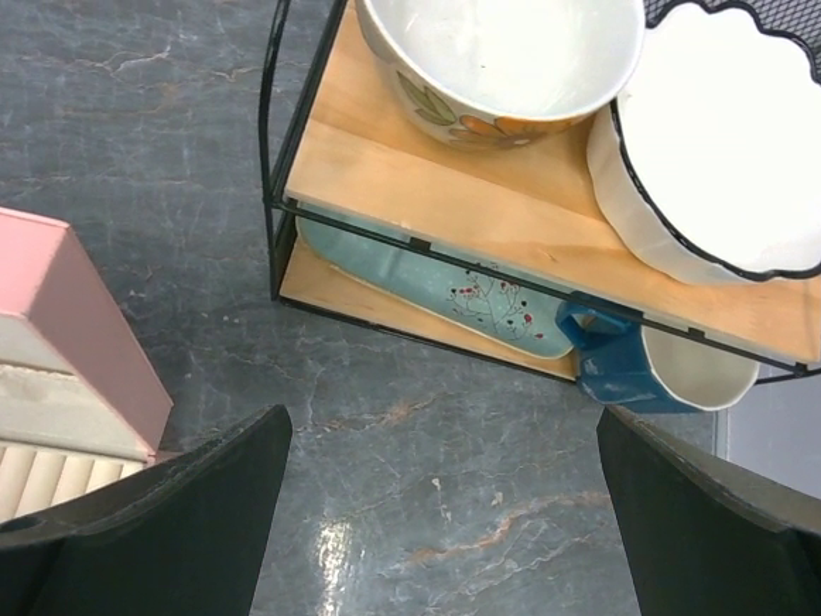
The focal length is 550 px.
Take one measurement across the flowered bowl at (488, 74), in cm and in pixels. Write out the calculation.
Physical span ≈ 9.4 cm
Edge pixels: (382, 74), (629, 74)
Span in the image = 629 − 382 = 247 px
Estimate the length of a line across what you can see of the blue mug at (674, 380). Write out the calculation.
Physical span ≈ 10.6 cm
Edge pixels: (577, 348), (737, 401)
Span in the image = √((737 − 577)² + (401 − 348)²) = 169 px
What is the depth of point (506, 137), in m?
0.212
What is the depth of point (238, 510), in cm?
11.3
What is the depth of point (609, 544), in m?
0.419
